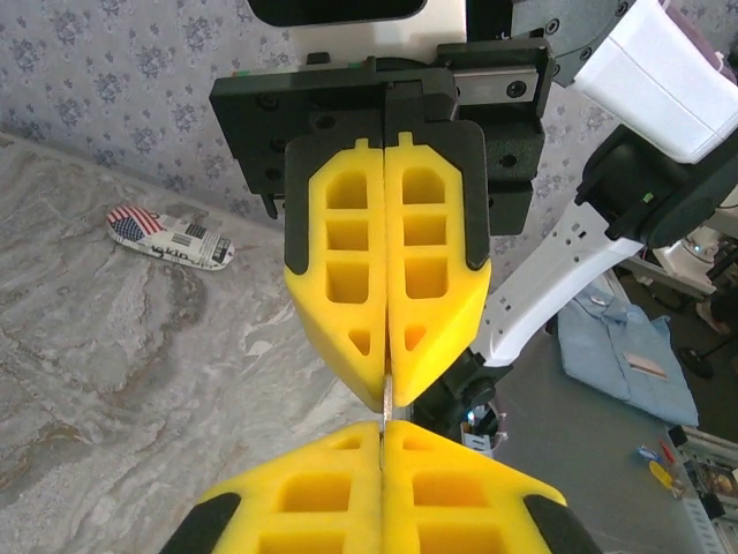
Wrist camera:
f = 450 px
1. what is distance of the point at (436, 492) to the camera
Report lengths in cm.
7.2 cm
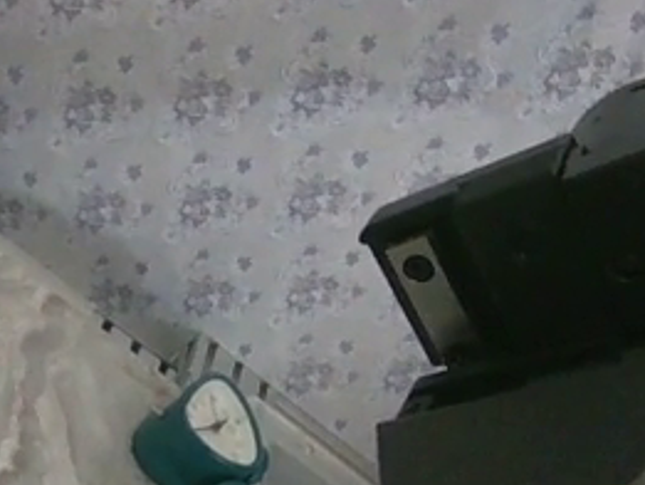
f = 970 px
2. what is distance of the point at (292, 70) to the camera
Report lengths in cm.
71.5 cm
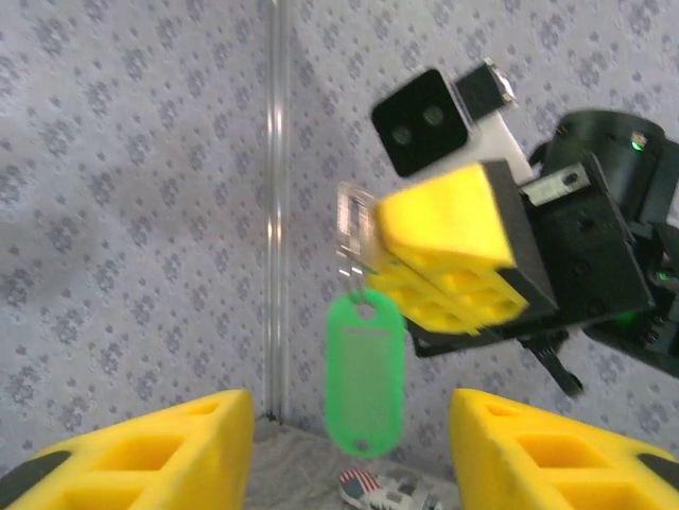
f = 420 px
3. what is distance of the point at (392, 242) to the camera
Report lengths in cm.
11.7 cm
